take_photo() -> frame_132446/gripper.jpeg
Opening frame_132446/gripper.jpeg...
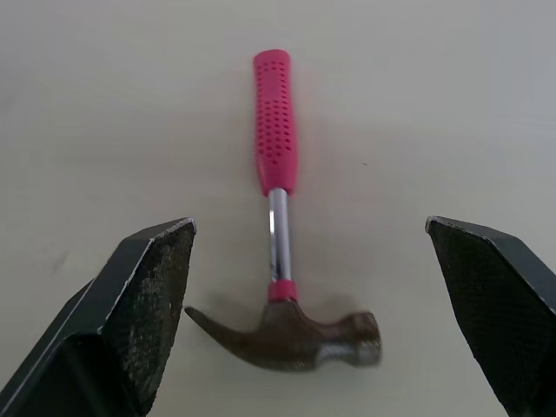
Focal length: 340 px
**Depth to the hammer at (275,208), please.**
The camera is 17.0 centimeters from the hammer at (275,208).

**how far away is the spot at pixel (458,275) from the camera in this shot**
It's roughly 8.5 centimeters from the lens.

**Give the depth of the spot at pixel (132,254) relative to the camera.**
6.7 centimeters or so.

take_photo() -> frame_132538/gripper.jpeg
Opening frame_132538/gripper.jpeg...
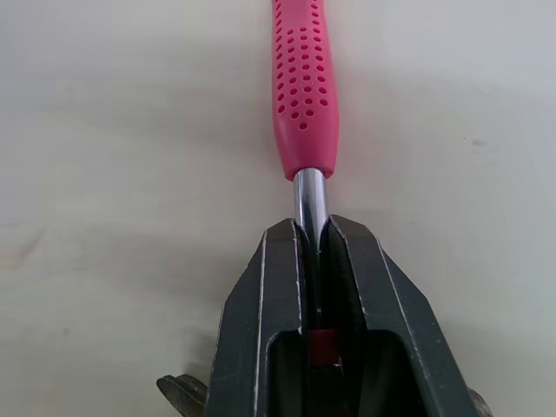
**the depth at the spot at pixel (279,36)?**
12.6 centimeters from the camera.

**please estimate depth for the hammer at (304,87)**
It's roughly 11.0 centimeters from the lens.

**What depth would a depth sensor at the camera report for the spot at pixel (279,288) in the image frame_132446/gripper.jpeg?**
The depth is 14.5 centimeters.

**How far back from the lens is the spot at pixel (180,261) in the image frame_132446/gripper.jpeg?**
The depth is 8.8 centimeters.

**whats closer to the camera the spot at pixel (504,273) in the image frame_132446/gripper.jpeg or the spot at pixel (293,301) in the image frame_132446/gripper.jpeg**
Should be the spot at pixel (504,273) in the image frame_132446/gripper.jpeg.

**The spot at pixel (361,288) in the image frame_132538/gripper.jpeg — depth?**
About 6.1 centimeters.

